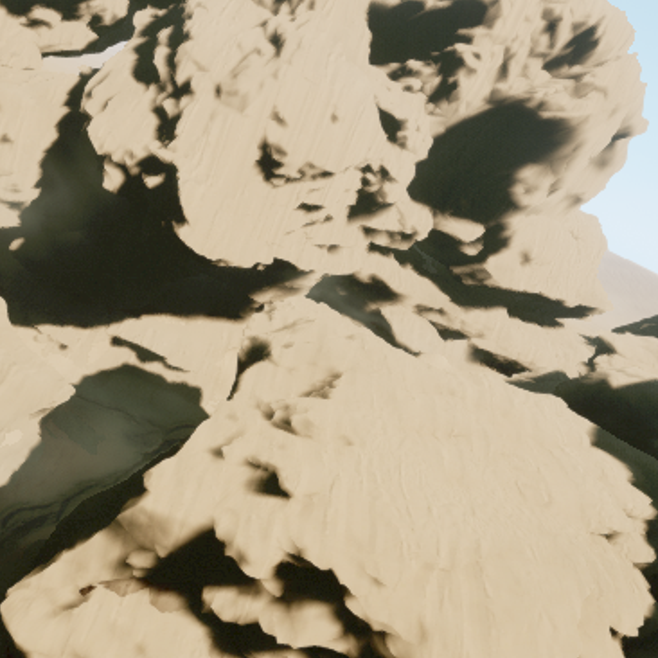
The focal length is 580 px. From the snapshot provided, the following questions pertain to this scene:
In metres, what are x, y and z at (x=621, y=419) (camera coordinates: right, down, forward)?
(22.20, 7.17, 44.85)

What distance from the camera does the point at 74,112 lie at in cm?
5760

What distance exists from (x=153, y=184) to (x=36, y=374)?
20450 mm

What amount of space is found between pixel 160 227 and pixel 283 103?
668 inches

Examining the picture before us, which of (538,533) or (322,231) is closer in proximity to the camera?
(538,533)

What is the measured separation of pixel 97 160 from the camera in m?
55.2

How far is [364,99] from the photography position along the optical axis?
202 ft

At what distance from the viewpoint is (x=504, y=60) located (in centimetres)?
6949

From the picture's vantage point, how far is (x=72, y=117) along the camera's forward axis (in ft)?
189

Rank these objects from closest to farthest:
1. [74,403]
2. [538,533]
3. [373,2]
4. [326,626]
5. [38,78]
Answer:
[326,626]
[538,533]
[74,403]
[38,78]
[373,2]

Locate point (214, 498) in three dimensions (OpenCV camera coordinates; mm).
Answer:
(-5508, 8210, 26611)

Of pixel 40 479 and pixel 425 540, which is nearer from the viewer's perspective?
pixel 425 540

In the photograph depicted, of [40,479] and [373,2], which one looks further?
[373,2]

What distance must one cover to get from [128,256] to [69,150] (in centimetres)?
1210

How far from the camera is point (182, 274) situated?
197ft

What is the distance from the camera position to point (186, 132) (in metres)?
54.3

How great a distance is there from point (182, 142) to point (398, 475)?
38691mm

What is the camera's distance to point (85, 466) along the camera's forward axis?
148 feet

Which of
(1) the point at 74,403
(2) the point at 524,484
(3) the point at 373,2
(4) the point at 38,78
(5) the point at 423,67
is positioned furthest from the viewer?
(3) the point at 373,2

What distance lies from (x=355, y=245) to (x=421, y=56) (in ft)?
71.7

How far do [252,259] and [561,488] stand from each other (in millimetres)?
35903

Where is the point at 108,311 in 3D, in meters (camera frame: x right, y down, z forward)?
(-24.10, -1.64, 61.80)

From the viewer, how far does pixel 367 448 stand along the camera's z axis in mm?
30172
